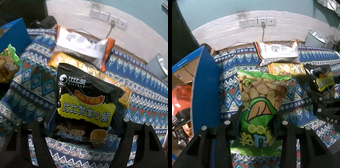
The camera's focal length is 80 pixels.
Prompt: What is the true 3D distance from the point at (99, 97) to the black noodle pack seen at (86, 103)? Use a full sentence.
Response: The direct distance between the point at (99, 97) and the black noodle pack seen at (86, 103) works out to 1.5 centimetres.

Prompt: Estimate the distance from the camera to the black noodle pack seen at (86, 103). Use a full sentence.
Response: Along the camera's viewing axis, the black noodle pack seen at (86, 103) is 8.4 centimetres out.

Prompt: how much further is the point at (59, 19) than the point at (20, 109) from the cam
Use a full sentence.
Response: The camera's distance to the point at (59, 19) is greater than its distance to the point at (20, 109) by 50.3 centimetres.

